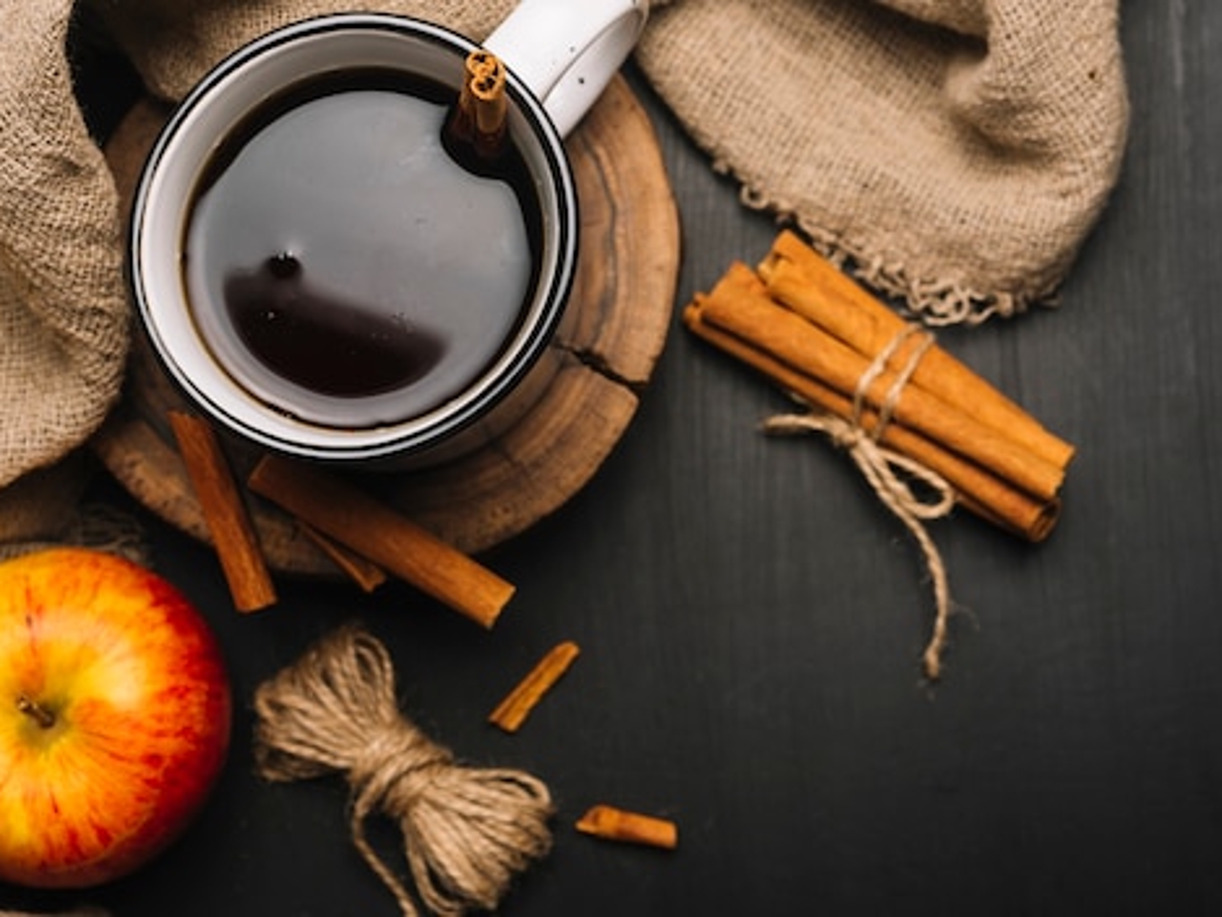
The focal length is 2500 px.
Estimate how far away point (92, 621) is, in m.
0.53
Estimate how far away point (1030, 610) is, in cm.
57.2
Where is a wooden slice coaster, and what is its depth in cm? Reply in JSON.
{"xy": [538, 438], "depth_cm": 54.5}
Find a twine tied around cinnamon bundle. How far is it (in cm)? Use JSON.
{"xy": [892, 467], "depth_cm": 57.3}
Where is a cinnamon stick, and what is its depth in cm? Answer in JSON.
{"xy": [840, 402], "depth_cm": 56.4}
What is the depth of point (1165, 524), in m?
0.57
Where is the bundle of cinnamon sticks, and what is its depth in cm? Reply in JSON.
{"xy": [866, 352], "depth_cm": 56.3}
